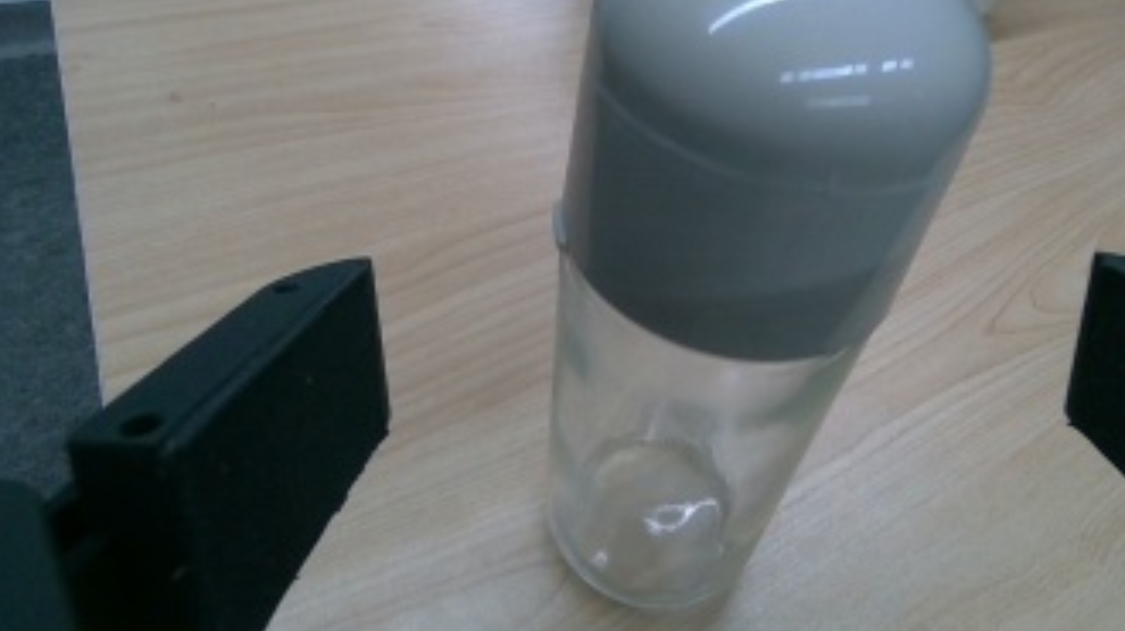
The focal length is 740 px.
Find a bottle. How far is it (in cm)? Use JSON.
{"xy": [744, 254], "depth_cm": 10.2}
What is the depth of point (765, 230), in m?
0.10
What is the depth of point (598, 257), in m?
0.12
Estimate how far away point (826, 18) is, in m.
0.09
